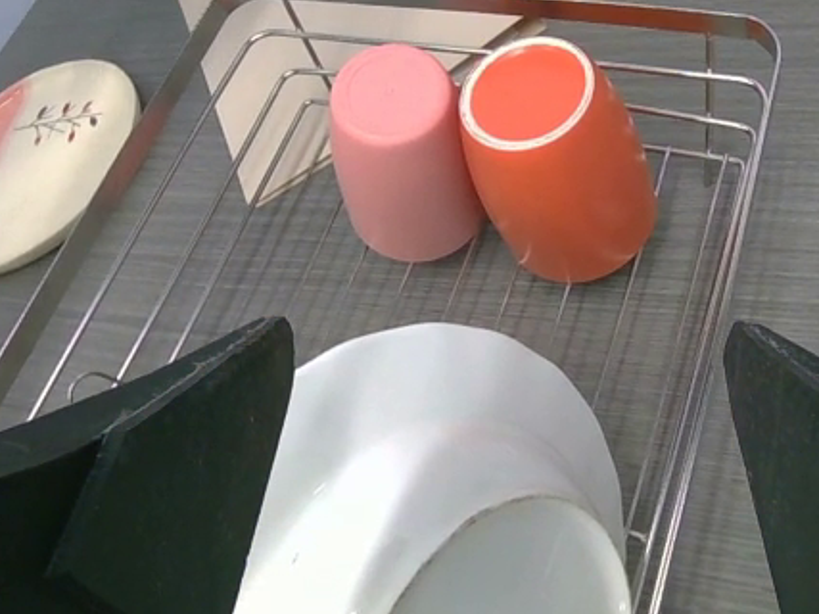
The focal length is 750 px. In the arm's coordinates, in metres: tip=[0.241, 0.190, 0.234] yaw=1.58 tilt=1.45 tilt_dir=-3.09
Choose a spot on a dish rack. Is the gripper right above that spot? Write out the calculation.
Dish rack: at (121, 302)
Spot straight below the gripper: (675, 552)
Gap right in the image ≈ -0.345 m
Gap up in the image ≈ 0.172 m
Image right, in the arm's axes = (cos(yaw), sin(yaw)) = (cos(1.58), sin(1.58)) = (-0.009, 1.000)
Image up, in the arm's axes = (-sin(yaw), cos(yaw)) = (-1.000, -0.009)
Move = gap right * image right + gap up * image up = -0.345 * (-0.009, 1.000) + 0.172 * (-1.000, -0.009) = (-0.169, -0.347) m
New position = tip + move = (0.241, 0.190) + (-0.169, -0.347) = (0.072, -0.157) m
Distance to move = sqrt((-0.169)^2 + (-0.347)^2) = 0.386 m
Lined up (within 0.02 m)? 0.386 >= 0.02, so no
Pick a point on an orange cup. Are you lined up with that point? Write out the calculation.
Orange cup: at (557, 162)
Spot straight below the gripper: (675, 552)
Gap right in the image ≈ -0.016 m
Gap up in the image ≈ 0.129 m
Image right, in the arm's axes = (cos(yaw), sin(yaw)) = (cos(1.58), sin(1.58)) = (-0.009, 1.000)
Image up, in the arm's axes = (-sin(yaw), cos(yaw)) = (-1.000, -0.009)
Move = gap right * image right + gap up * image up = -0.016 * (-0.009, 1.000) + 0.129 * (-1.000, -0.009) = (-0.129, -0.017) m
New position = tip + move = (0.241, 0.190) + (-0.129, -0.017) = (0.112, 0.173) m
Distance to move = sqrt((-0.129)^2 + (-0.017)^2) = 0.130 m
Lined up (within 0.02 m)? 0.130 >= 0.02, so no
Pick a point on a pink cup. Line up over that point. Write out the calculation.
Pink cup: at (394, 127)
Spot straight below the gripper: (675, 552)
Gap right in the image ≈ -0.084 m
Gap up in the image ≈ 0.153 m
Image right, in the arm's axes = (cos(yaw), sin(yaw)) = (cos(1.58), sin(1.58)) = (-0.009, 1.000)
Image up, in the arm's axes = (-sin(yaw), cos(yaw)) = (-1.000, -0.009)
Move = gap right * image right + gap up * image up = -0.084 * (-0.009, 1.000) + 0.153 * (-1.000, -0.009) = (-0.152, -0.085) m
New position = tip + move = (0.241, 0.190) + (-0.152, -0.085) = (0.089, 0.105) m
Distance to move = sqrt((-0.152)^2 + (-0.085)^2) = 0.174 m
Lined up already (within 0.02 m)? 0.174 >= 0.02, so no
